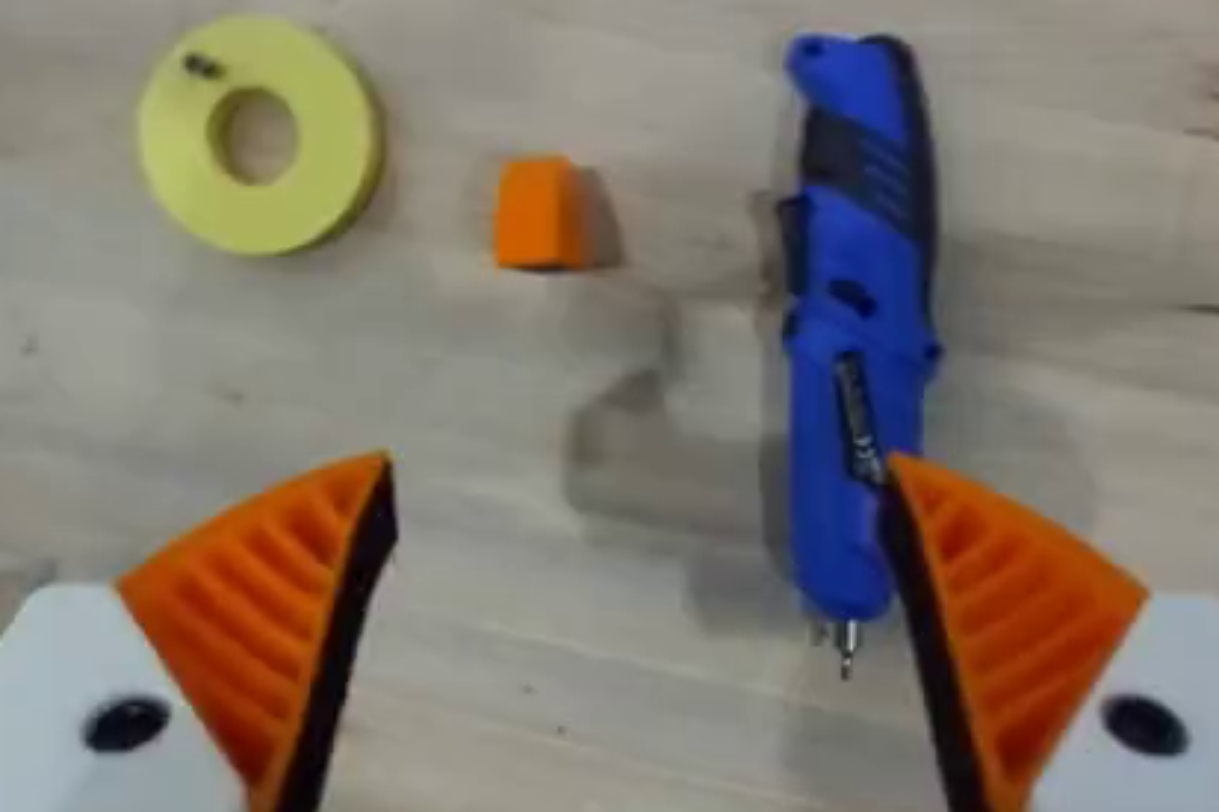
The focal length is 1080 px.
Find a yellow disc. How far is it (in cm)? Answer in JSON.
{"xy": [243, 54], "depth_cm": 40.3}
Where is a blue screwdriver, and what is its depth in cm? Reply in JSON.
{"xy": [860, 217], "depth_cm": 36.9}
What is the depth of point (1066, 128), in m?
0.397
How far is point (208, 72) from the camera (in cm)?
40.0
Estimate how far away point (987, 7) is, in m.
0.395
